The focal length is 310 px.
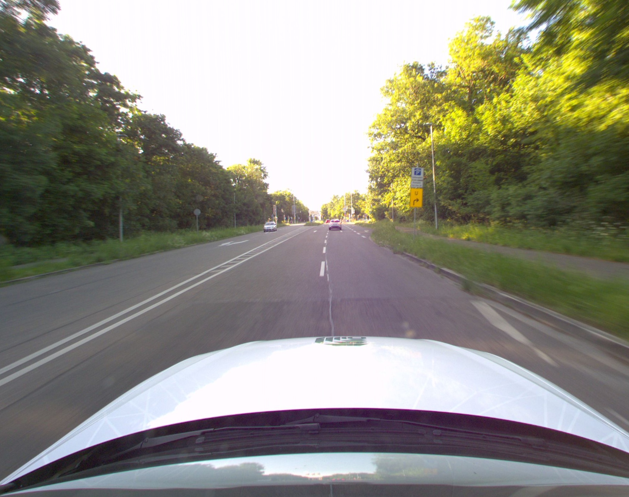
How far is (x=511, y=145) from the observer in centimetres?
2093

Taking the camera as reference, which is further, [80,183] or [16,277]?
[80,183]

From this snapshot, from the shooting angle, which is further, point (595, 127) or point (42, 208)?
point (42, 208)

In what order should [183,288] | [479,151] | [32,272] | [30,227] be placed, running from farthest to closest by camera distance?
[479,151], [30,227], [32,272], [183,288]

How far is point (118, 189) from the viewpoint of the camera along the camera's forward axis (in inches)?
893

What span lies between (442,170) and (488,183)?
8607mm

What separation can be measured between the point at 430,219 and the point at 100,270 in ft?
91.5

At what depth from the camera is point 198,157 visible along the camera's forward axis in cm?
4685

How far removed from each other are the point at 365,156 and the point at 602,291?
34.2 metres

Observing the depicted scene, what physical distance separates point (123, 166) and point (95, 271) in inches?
536

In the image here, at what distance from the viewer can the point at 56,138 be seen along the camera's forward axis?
19.5 metres

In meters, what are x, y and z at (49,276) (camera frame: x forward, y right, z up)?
(11.52, -8.95, -0.87)

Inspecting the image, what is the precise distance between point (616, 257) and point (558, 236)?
2.01 m

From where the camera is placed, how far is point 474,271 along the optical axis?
6416mm

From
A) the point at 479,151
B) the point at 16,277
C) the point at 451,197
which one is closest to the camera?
the point at 16,277

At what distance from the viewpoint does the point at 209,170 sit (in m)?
46.4

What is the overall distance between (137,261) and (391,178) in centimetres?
2879

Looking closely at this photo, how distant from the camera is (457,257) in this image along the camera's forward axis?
334 inches

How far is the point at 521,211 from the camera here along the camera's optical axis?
1420 cm

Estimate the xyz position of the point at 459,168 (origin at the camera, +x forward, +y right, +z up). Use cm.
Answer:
(2235, 1103, 600)

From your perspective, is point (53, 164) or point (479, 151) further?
point (479, 151)

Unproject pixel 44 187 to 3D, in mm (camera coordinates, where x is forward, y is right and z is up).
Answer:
(17218, -13999, 3262)

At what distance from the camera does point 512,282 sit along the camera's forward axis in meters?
5.73
